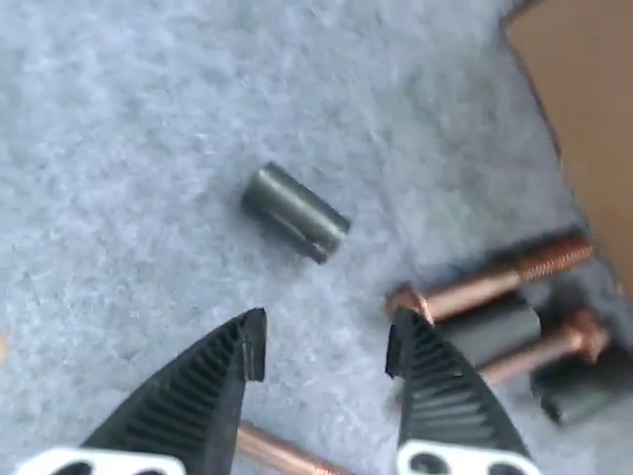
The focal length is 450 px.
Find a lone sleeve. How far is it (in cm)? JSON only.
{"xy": [294, 214], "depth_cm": 13.8}
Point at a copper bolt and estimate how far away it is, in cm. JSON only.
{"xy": [279, 450], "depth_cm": 16.1}
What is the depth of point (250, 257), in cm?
15.9
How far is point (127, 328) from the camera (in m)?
0.158
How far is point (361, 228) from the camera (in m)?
0.161
